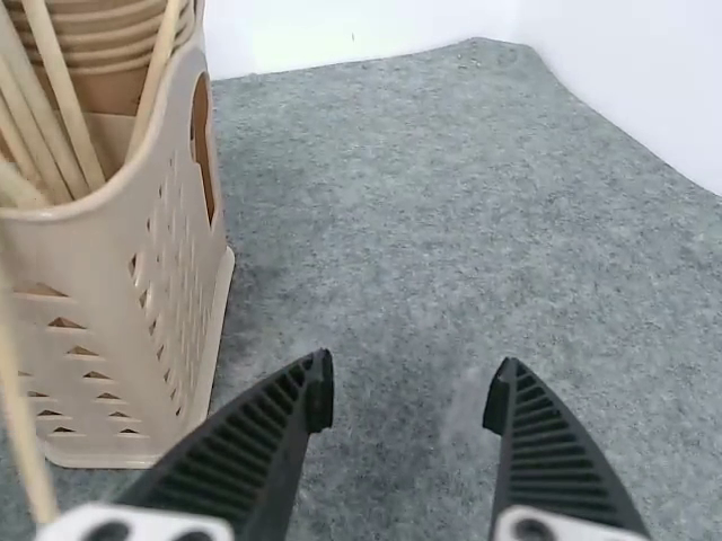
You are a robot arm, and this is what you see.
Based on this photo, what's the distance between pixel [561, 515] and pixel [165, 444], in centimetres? About 19.8 cm.
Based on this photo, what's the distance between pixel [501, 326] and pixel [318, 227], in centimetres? About 13.8 cm.
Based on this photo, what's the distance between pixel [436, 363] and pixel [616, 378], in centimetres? About 10.3 cm.
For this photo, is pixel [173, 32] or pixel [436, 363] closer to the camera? Pixel [173, 32].
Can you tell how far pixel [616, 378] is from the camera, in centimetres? About 29.0 cm.
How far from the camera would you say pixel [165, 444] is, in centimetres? About 22.9 cm.
